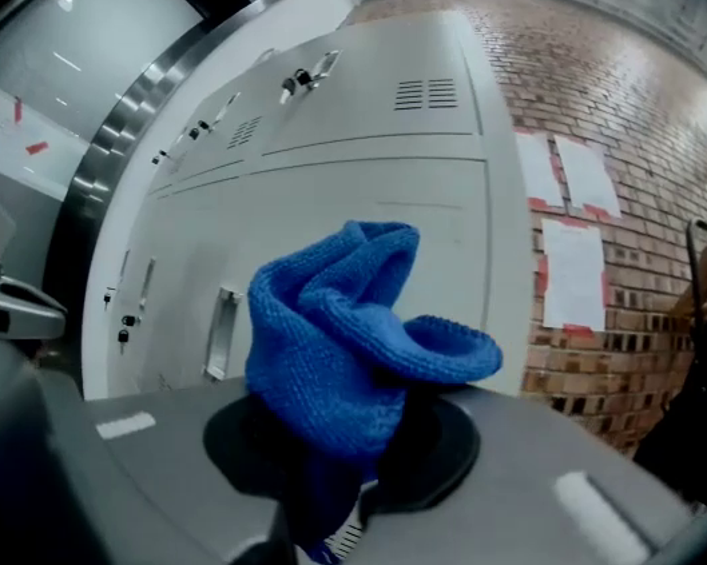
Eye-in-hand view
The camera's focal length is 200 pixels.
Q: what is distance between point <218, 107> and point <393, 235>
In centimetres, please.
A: 67.7
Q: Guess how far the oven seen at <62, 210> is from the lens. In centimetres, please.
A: No oven visible
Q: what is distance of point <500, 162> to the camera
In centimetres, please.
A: 12.8
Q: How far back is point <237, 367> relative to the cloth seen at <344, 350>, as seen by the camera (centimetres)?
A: 11.5
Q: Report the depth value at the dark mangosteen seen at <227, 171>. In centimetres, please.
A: No dark mangosteen visible
